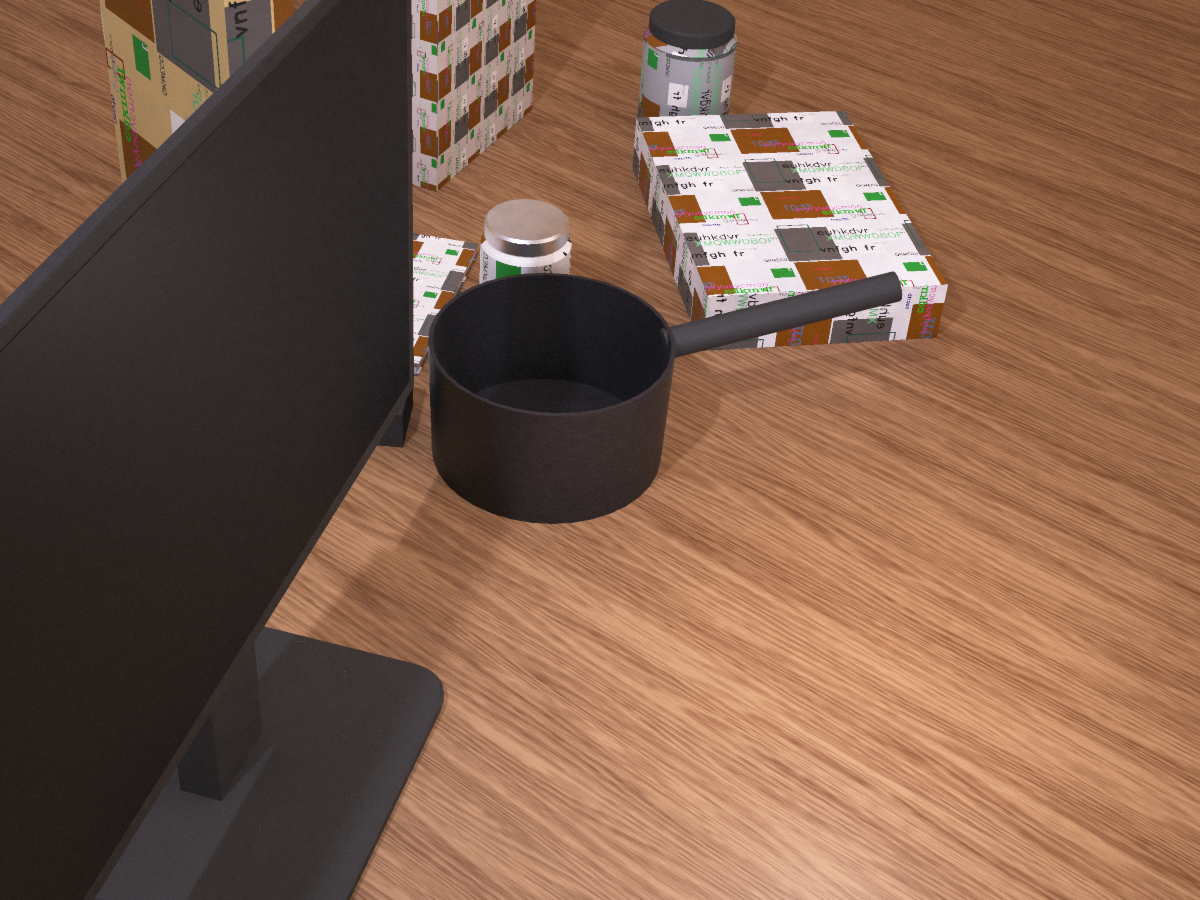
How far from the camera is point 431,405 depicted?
122.1cm

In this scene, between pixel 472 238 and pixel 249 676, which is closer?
pixel 249 676

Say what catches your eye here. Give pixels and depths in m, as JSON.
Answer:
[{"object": "jar", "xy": [687, 60], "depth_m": 1.578}]

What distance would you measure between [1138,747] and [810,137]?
674 mm

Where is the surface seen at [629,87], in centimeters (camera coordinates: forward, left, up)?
(171.9, -2.9, 35.3)

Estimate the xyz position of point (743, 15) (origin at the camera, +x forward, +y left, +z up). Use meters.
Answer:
(1.864, -0.152, 0.459)

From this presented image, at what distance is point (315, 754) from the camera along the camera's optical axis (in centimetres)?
102.0

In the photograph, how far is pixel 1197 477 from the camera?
1.290m

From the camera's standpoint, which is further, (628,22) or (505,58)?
(628,22)

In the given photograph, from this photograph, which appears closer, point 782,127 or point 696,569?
point 696,569

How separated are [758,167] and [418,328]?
1.126 feet

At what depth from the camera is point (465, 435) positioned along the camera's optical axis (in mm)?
1183

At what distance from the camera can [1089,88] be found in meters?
1.778

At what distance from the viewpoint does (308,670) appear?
1.072 m

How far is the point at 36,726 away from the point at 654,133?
3.104 feet

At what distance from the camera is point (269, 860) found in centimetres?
96.0

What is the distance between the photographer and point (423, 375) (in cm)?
133.1

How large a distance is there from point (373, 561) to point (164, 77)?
0.460 metres
